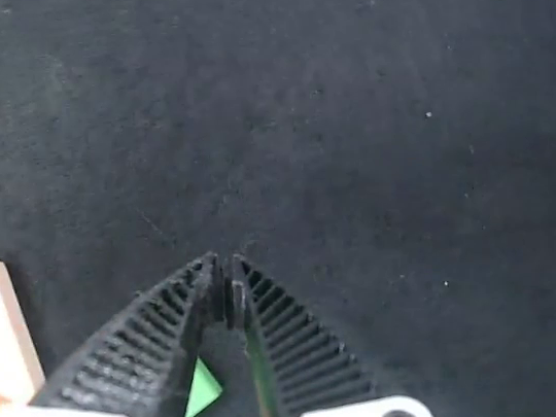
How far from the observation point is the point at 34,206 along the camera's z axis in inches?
7.47

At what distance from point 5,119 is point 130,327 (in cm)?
14.1

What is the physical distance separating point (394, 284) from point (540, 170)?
0.07 meters

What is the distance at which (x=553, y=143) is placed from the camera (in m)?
0.18

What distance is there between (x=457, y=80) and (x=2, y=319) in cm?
19.9

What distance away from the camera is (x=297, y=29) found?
0.19 meters

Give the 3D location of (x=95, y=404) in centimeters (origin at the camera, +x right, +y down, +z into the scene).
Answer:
(-3.1, 3.4, 7.9)

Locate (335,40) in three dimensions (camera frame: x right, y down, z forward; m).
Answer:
(0.022, -0.066, 0.186)

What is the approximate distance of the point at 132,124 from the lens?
0.621 feet

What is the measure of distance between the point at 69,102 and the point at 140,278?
79 millimetres

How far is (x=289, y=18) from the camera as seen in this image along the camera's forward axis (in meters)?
0.19

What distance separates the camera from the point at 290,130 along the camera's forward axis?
18.5 centimetres

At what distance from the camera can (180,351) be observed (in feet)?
0.31

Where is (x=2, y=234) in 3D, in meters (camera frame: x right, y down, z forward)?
(-0.115, 0.011, 0.190)

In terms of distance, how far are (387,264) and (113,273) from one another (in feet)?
0.35

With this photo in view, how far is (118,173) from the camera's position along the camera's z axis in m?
0.19

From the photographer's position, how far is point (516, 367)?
0.17 m

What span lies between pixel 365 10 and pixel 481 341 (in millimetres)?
133
